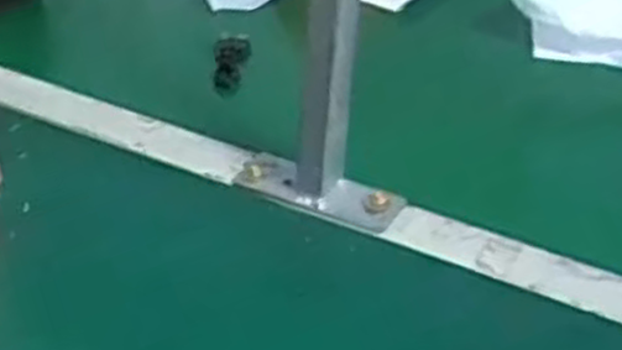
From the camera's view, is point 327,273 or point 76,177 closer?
point 327,273

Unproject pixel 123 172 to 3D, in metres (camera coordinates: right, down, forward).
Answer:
(-0.129, -0.002, 0.650)

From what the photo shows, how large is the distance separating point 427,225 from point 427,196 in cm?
58.6

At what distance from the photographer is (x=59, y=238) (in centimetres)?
59.1

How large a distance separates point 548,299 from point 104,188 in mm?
293

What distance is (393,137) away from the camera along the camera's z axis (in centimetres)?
116.2

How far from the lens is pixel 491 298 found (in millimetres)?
552

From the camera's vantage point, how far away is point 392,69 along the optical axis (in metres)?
1.121

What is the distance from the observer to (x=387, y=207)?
1.994ft

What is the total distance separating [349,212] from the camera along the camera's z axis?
60.8 cm

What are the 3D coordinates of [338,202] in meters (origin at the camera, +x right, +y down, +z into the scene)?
(0.017, 0.018, 0.614)

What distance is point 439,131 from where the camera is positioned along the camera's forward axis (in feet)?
3.650

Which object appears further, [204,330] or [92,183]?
[92,183]

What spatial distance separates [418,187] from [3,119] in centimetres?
60.4

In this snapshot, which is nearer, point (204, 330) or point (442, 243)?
point (204, 330)

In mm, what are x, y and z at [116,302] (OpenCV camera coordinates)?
(-114, 75, 549)

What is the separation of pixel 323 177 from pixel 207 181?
85mm

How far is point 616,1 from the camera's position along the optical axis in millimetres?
834

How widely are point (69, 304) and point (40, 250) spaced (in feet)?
0.171

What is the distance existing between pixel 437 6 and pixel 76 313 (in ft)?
2.013

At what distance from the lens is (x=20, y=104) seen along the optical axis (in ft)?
2.360
